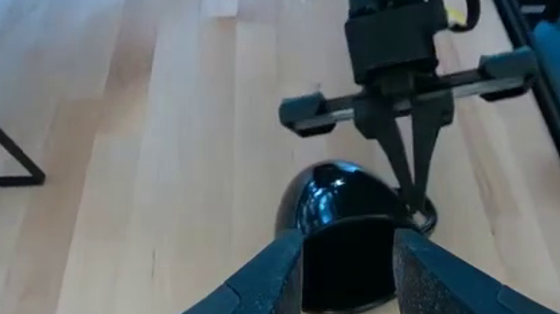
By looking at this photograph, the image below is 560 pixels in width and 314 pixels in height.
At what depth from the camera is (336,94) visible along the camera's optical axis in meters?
0.476

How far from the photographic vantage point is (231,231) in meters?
0.393

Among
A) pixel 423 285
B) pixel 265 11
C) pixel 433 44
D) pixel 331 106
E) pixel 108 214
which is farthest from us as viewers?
pixel 265 11

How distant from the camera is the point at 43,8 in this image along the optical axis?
567 mm

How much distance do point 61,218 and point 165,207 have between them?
9.5cm

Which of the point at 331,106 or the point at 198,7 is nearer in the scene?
the point at 331,106

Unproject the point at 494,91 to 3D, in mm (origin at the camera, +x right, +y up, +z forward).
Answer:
(160, 49, 315)

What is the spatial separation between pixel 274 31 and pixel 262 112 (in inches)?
4.91

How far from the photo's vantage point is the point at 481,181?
1.351 ft

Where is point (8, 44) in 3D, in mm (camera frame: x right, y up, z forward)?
(-319, 132, 532)

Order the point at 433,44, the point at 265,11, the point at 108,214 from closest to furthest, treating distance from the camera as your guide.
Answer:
1. the point at 433,44
2. the point at 108,214
3. the point at 265,11

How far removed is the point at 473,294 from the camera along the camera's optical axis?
0.223 ft

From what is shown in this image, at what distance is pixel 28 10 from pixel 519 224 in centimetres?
61.6

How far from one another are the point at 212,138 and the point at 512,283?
310 millimetres

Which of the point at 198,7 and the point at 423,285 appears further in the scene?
the point at 198,7

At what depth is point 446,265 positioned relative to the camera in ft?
0.264

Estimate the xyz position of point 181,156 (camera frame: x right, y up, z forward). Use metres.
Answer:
(-0.097, 0.000, 0.439)

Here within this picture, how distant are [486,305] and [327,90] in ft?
1.399

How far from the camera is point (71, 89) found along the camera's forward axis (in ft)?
1.612

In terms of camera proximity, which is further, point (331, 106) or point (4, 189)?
point (4, 189)

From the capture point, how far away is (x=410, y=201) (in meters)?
0.307

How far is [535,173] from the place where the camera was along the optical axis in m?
0.415

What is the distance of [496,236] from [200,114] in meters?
0.315
